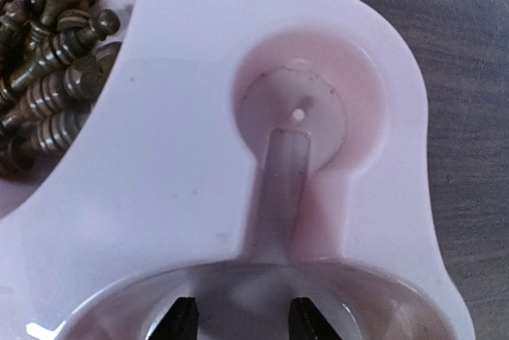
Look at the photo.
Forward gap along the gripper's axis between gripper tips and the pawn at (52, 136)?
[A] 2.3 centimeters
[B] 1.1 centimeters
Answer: [A]
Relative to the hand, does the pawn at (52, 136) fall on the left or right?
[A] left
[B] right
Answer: [A]
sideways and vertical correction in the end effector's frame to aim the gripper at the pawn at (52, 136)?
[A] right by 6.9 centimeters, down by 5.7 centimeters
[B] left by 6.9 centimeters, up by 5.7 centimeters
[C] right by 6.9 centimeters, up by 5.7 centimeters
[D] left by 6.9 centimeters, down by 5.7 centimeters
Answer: [B]
